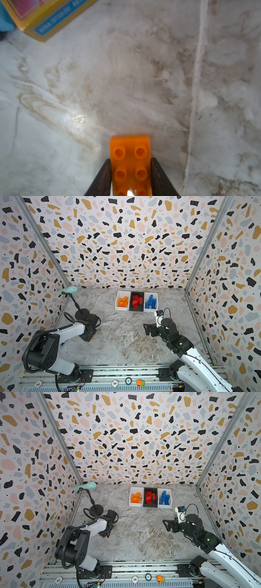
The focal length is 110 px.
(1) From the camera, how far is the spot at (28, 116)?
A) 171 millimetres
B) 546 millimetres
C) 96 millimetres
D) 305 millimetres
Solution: C) 96 millimetres
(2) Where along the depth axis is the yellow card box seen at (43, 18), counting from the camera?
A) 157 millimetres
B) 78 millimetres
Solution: B) 78 millimetres
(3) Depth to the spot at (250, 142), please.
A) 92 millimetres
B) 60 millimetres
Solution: A) 92 millimetres
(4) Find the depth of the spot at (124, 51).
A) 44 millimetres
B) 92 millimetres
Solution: B) 92 millimetres
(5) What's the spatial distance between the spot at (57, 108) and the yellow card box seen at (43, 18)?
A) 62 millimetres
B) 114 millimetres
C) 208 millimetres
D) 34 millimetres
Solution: A) 62 millimetres
